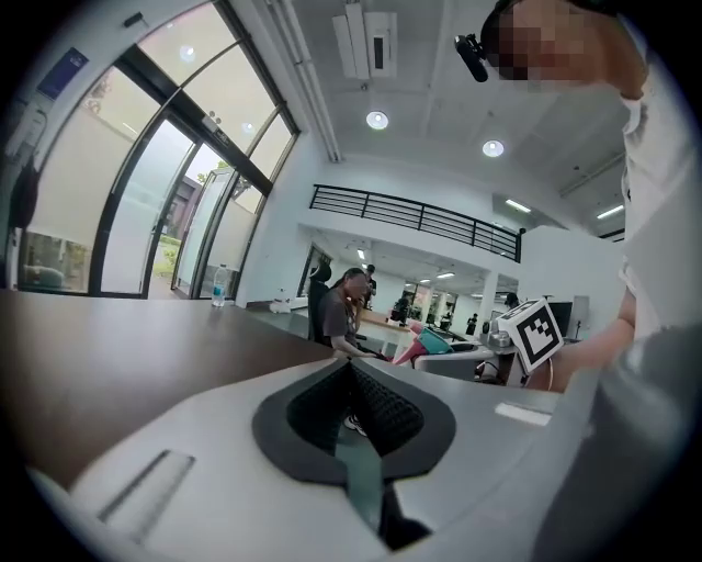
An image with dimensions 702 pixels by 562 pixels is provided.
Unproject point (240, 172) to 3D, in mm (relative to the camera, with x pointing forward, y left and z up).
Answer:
(2273, 1903, 1814)

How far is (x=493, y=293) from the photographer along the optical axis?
3.658m

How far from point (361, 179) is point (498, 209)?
14.331ft

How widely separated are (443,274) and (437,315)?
160.9 cm

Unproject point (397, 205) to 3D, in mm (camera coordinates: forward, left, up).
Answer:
(4036, -1208, 1875)

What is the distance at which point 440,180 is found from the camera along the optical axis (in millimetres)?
4047

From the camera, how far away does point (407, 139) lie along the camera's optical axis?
3.596 metres

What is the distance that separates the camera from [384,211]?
411.8 cm

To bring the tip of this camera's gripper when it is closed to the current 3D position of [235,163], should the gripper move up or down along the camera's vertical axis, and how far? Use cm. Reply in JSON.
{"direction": "up", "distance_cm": 194.7}

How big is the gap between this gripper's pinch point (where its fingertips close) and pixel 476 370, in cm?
17.1

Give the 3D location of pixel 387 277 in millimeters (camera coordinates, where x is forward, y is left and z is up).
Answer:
(6143, -1376, 26)

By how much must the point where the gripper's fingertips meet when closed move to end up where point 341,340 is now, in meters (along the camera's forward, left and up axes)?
(0.941, 0.070, -0.362)

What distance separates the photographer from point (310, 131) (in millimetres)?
3262

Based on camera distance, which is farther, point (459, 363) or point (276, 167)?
point (276, 167)

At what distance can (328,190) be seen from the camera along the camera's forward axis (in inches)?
171.64

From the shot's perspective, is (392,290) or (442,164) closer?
(442,164)

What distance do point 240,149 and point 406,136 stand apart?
3.984 meters

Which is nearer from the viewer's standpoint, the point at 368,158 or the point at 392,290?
the point at 368,158

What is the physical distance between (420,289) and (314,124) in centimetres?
614.0

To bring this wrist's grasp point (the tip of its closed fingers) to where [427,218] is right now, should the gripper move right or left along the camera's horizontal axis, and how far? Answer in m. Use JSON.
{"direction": "right", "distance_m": 1.963}

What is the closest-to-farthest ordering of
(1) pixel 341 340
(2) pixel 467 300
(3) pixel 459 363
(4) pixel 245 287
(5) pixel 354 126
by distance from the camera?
(3) pixel 459 363, (1) pixel 341 340, (4) pixel 245 287, (5) pixel 354 126, (2) pixel 467 300

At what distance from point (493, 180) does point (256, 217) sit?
6.319 meters

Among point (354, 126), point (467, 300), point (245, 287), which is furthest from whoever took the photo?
point (467, 300)

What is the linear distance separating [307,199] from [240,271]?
2.625 metres

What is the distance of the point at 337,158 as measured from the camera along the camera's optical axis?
4.401m

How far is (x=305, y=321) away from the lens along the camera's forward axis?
387.5 centimetres

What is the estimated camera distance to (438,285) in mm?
5803
